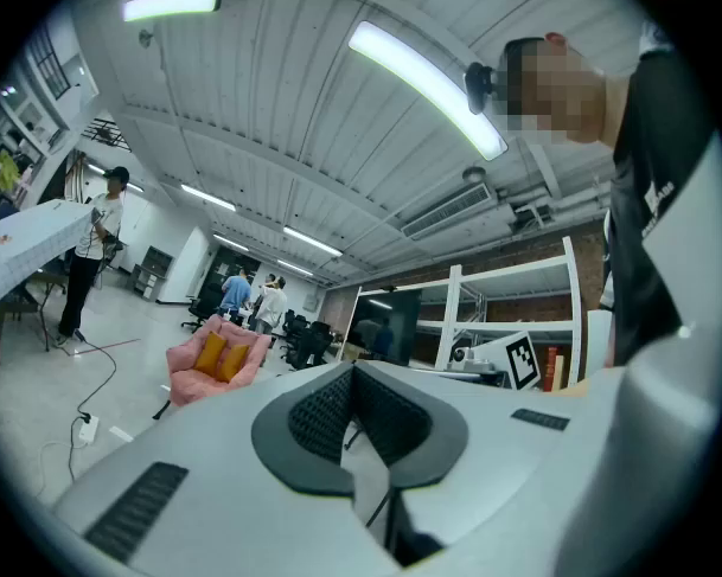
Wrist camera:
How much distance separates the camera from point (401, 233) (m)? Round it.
2.5 meters.
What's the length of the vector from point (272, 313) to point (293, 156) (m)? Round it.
2.4 meters.
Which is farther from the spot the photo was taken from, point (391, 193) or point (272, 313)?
Point (272, 313).
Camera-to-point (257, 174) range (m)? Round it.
2.2 meters.
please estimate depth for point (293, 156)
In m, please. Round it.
1.8 meters.
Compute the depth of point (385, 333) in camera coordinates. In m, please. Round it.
1.9 meters.
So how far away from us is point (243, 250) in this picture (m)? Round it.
4.7 meters.
